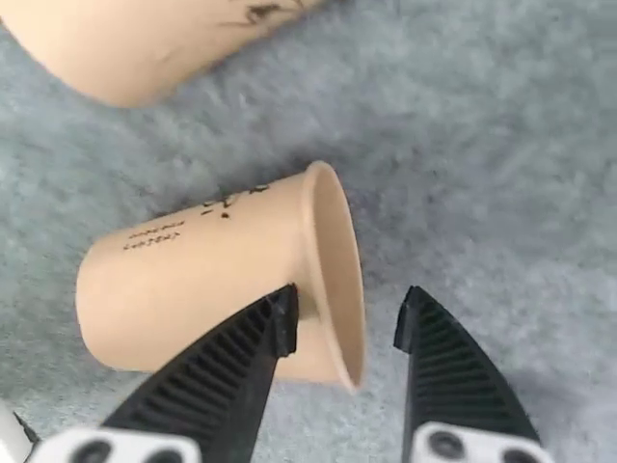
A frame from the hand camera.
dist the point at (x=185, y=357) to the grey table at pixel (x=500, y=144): 12.6 centimeters
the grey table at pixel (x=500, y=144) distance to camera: 15.5 centimeters
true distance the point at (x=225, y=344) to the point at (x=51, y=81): 11.5 centimeters
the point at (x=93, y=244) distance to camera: 17.7 centimeters
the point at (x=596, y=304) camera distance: 18.4 centimeters
